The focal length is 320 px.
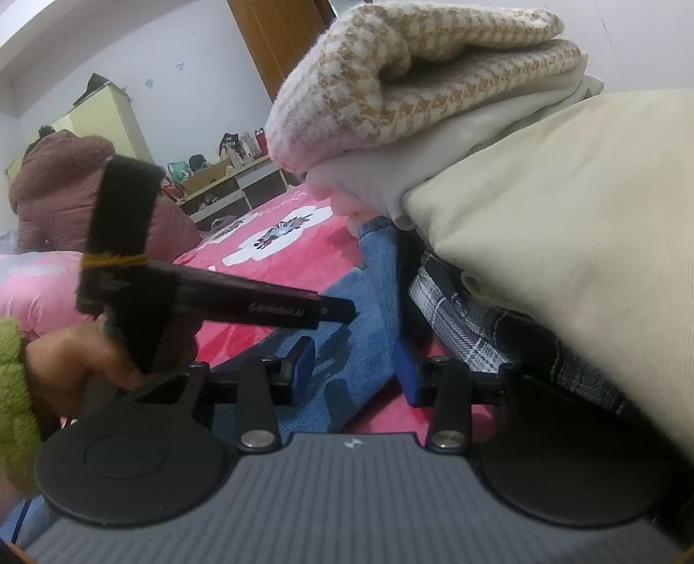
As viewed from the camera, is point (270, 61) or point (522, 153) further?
point (270, 61)

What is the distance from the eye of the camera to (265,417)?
64 mm

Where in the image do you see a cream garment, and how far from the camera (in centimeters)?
(564, 217), 7.5 centimeters

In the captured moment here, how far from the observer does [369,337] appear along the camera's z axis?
20.8 centimetres

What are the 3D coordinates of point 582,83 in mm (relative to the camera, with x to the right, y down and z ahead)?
(182, -145, 177)

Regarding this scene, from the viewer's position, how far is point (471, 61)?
16.1cm

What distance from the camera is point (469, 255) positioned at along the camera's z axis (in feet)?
0.323

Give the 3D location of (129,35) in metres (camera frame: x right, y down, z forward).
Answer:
(-1.796, -1.864, 1.628)

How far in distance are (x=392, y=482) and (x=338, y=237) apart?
0.415 m

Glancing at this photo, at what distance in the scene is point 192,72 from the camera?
192.5 cm

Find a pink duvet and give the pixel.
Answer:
(34,285)

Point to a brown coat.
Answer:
(61, 183)

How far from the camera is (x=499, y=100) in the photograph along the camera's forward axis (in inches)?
6.50

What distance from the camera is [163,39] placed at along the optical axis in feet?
5.765

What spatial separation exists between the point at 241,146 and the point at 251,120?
323mm

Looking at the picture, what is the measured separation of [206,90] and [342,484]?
261.8cm

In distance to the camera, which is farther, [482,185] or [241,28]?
[241,28]

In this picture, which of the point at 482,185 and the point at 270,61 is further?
the point at 270,61

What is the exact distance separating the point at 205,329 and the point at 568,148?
383mm

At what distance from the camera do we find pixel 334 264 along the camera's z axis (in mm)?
378
